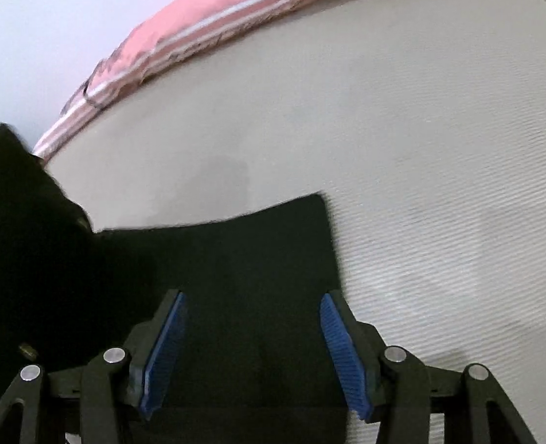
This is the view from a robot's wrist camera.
- the point at column 488, row 194 depth (from camera): 17.0 cm
- nearer item, the point at column 352, row 130 vs the beige mattress at column 450, row 160: the beige mattress at column 450, row 160
- depth reading for the black pants at column 245, row 287: 21.9 cm
- farther item, the point at column 262, row 183 vs the point at column 72, row 154: the point at column 72, row 154
